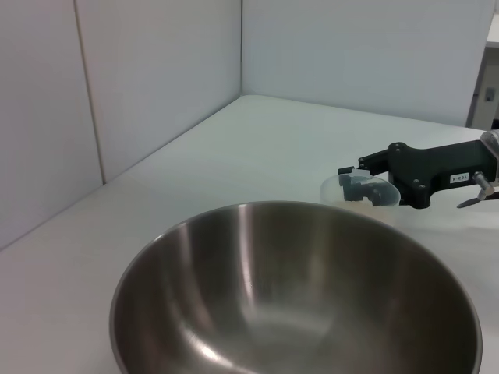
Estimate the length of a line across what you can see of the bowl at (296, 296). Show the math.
Physical span ≈ 22.2 cm
Opposite edges: (117, 287), (462, 287)
Span in the image = 462 - 117 = 345 px
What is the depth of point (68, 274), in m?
0.45
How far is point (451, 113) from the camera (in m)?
0.76
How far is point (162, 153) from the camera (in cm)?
67.7
